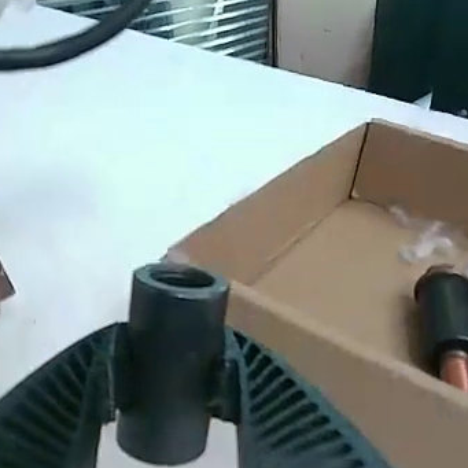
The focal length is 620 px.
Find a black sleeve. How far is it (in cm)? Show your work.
Pixel: (169, 401)
Edges: (173, 262), (173, 465)
Span in pixels = 465 - 262 = 203 px
True span: about 4.0 cm
Distance from the camera = focal length * true span / span in pixels = 620 * 4.0 / 203 = 12.2 cm
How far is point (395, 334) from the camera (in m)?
0.22
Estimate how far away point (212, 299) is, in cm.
11.5
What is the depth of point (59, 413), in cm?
9.9
